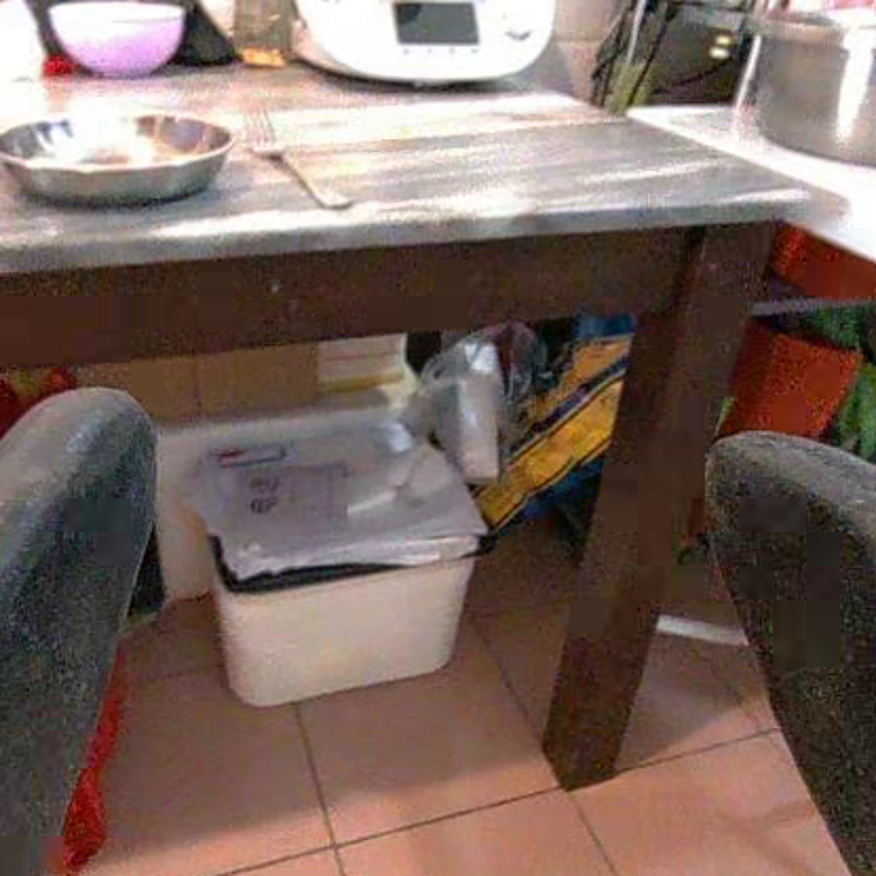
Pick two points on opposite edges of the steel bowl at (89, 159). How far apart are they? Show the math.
True size ≈ 13.6 cm
Edges: (1, 159), (224, 159)
Apparent size = 224 − 1 = 223 px
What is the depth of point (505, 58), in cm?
90.9
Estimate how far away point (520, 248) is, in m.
0.603
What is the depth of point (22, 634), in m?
0.066
